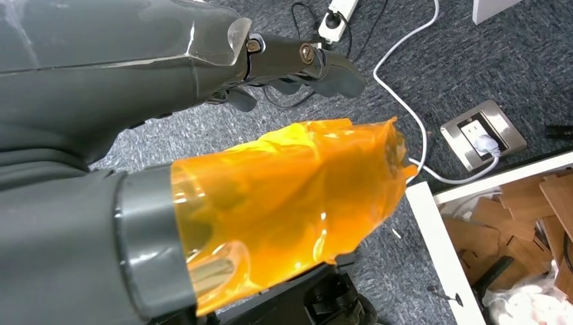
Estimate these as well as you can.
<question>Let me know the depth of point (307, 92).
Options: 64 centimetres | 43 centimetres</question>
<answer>64 centimetres</answer>
